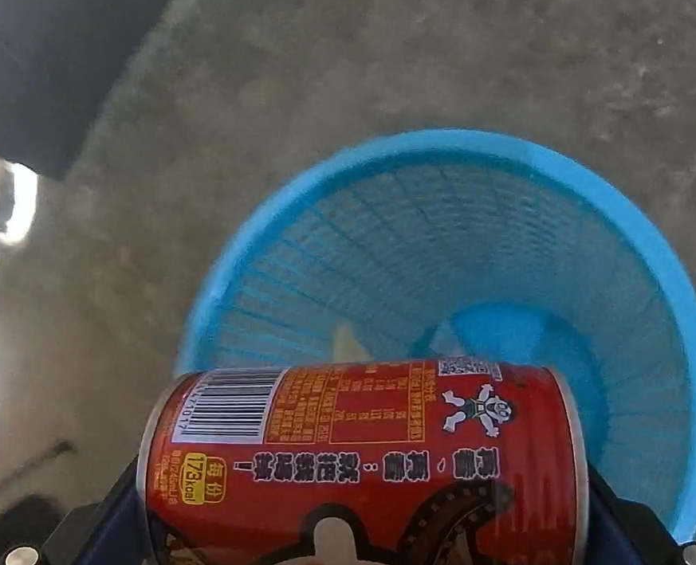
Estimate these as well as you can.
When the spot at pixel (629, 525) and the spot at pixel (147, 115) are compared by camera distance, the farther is the spot at pixel (147, 115).
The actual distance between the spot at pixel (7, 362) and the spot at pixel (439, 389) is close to 105.9cm.
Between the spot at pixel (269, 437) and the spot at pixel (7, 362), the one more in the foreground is the spot at pixel (269, 437).
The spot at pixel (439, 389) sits 9.6cm from the camera.
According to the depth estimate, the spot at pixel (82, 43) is 81.9cm from the camera.
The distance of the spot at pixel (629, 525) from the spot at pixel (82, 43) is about 109.7cm.
